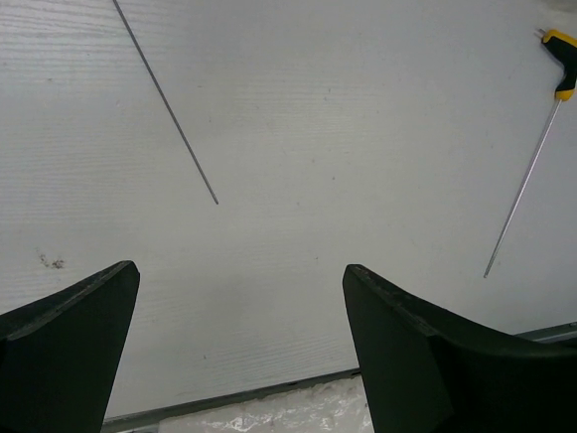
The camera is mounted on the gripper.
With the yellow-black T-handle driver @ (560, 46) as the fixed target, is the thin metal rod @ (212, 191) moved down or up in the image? Up
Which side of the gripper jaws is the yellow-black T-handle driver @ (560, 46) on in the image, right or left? Right
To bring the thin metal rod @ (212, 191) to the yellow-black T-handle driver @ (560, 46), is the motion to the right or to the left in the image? Right
